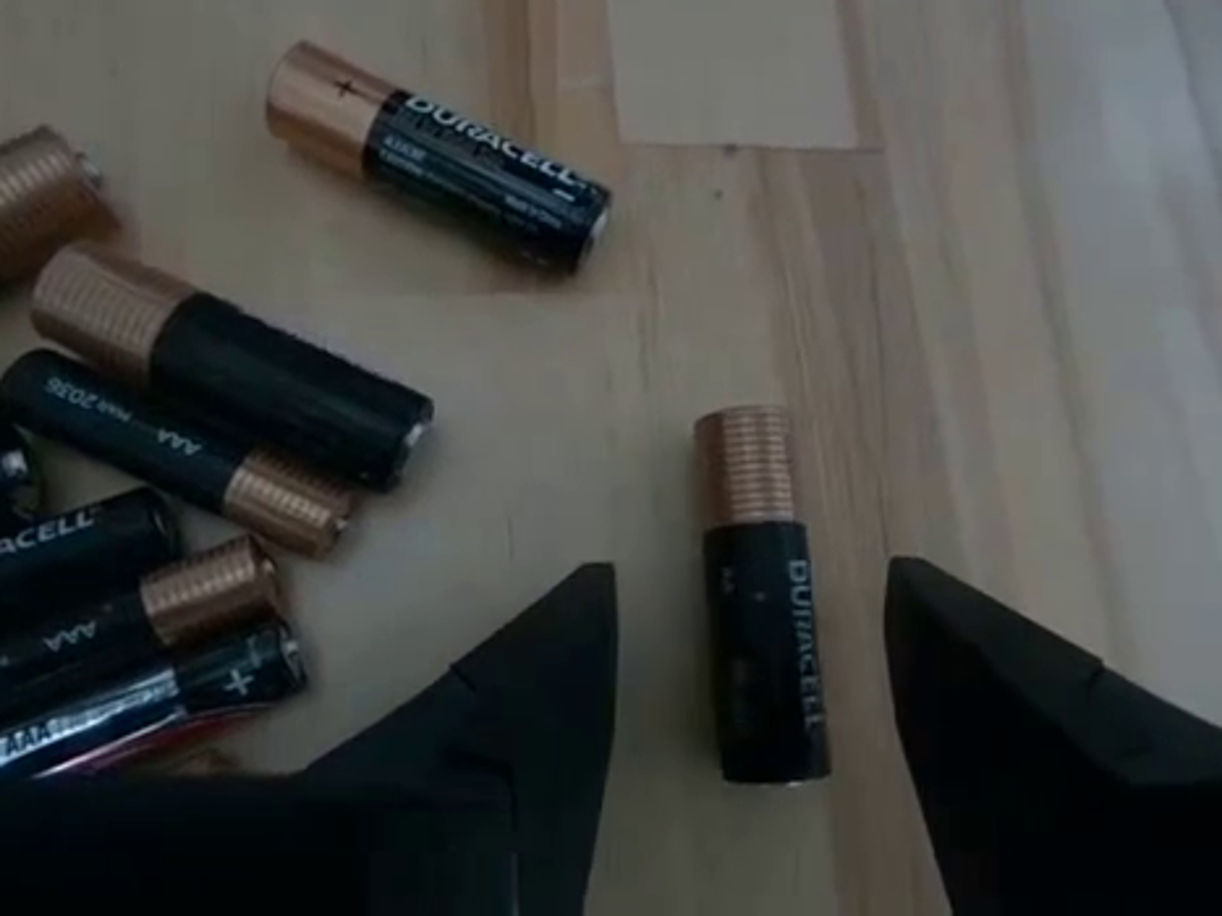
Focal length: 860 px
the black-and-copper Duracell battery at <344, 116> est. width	13 mm
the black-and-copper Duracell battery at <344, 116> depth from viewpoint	116 mm
